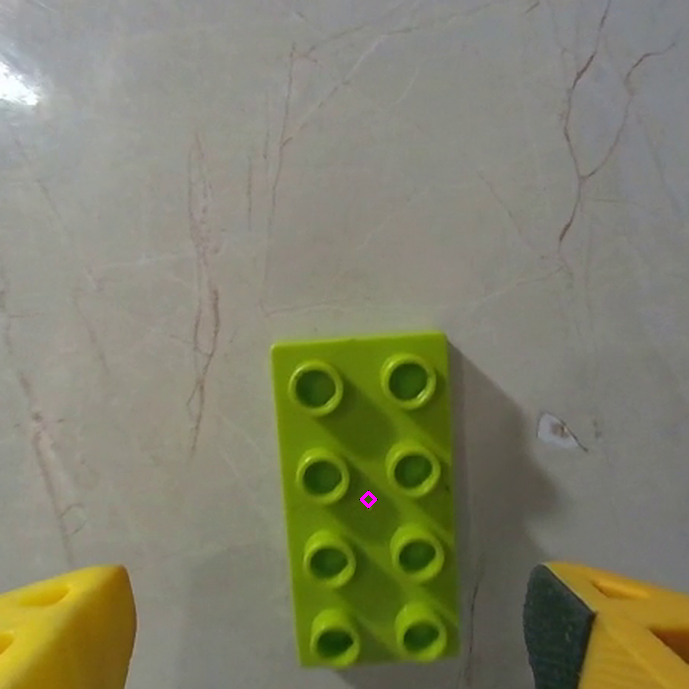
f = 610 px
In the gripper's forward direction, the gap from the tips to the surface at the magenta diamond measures 0.021 meters.
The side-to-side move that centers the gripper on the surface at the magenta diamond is 0.007 meters right.
